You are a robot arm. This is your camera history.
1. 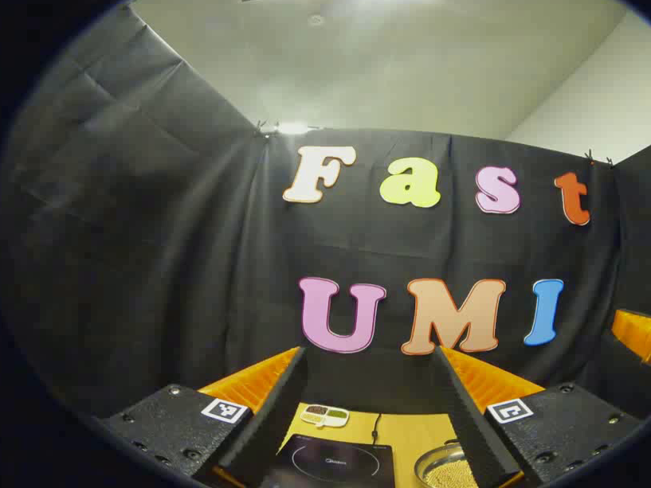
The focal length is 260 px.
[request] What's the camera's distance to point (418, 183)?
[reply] The depth is 90.5cm.
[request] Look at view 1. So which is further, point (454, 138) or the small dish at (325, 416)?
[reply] The more distant is point (454, 138).
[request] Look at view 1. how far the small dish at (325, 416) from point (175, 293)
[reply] It's about 68.1cm.
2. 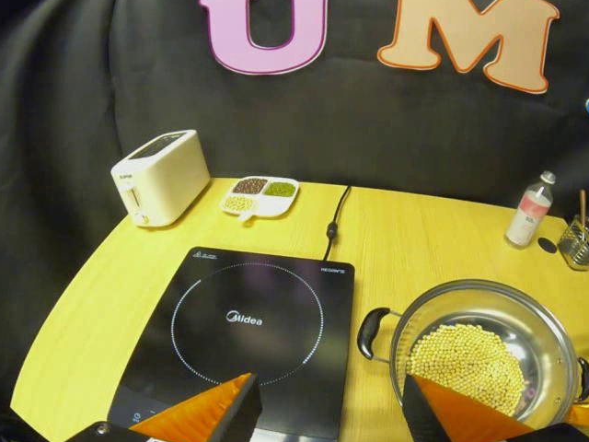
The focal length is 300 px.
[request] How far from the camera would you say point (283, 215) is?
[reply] The camera is 60.7cm from point (283, 215).
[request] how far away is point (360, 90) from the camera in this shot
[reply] Maybe 52.5cm.
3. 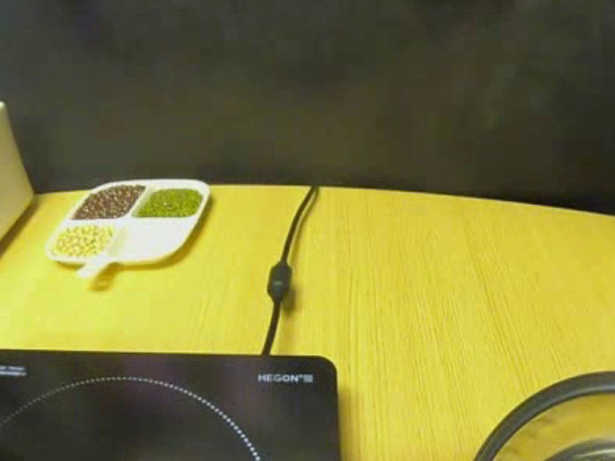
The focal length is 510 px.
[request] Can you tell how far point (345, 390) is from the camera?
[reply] 34.3cm, roughly.
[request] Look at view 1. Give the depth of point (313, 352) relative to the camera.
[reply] It's 83.2cm away.
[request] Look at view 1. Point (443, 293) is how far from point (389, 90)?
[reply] Straight line: 220.5cm.
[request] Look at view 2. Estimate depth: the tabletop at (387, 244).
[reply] Its depth is about 52.4cm.
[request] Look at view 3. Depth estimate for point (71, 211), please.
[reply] 53.2cm, roughly.
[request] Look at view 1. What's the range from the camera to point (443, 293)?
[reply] Roughly 75.4cm.
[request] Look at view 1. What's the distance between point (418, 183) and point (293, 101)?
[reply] The distance is about 209.6cm.
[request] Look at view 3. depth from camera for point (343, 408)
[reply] It's roughly 32.8cm from the lens.
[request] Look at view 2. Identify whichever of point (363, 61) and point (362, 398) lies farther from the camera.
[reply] Point (363, 61) is further away.
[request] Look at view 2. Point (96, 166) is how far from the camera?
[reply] The depth is 64.5cm.
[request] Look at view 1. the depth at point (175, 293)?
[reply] It's about 73.1cm away.
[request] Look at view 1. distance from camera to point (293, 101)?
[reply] 227.9cm from the camera.
